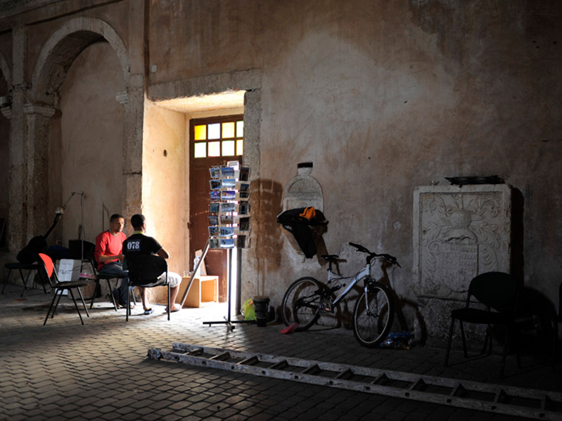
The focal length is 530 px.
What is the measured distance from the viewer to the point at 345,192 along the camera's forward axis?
6992 mm

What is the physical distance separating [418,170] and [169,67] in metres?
4.54

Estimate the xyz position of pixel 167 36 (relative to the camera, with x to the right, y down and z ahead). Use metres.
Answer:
(-1.86, -2.84, 8.72)

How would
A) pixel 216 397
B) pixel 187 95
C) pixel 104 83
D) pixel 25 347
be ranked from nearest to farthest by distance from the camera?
1. pixel 216 397
2. pixel 25 347
3. pixel 187 95
4. pixel 104 83

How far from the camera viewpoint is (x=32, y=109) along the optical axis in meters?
10.8

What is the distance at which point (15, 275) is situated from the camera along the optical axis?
36.0ft

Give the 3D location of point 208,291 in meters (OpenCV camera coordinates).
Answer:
(-1.20, 1.34, 8.85)

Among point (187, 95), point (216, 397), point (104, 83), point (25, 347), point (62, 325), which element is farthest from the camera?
point (104, 83)

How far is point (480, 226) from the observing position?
579cm

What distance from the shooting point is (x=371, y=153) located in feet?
22.3

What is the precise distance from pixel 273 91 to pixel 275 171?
1.13 metres

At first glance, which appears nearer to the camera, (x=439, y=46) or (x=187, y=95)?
(x=439, y=46)

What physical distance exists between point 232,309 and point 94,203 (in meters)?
3.91

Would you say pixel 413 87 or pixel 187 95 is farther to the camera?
pixel 187 95

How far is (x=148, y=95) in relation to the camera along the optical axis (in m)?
8.96

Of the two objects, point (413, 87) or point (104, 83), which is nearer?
point (413, 87)

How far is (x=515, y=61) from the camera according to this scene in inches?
232

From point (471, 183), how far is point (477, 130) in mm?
650

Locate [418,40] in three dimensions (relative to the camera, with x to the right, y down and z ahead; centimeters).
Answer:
(168, -207, 646)

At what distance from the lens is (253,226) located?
7.76 m

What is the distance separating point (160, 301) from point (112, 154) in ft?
9.61

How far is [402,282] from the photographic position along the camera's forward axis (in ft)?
21.4

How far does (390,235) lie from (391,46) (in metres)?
2.36
